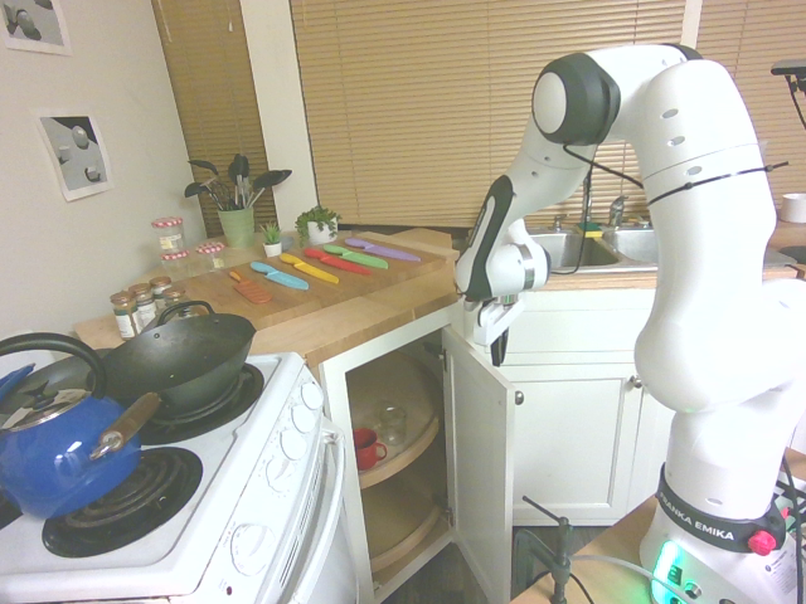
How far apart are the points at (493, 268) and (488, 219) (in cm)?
10.2
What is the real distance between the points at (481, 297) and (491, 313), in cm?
11.3
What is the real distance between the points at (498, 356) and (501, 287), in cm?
26.4
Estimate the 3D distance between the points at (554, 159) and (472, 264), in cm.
23.8
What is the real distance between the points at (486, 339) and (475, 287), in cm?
16.8
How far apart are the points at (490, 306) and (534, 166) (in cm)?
35.9
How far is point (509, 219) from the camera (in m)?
0.809
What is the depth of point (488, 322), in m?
1.017
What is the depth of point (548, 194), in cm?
76.7
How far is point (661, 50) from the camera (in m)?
0.584
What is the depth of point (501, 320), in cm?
107.1
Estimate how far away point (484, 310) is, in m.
1.021
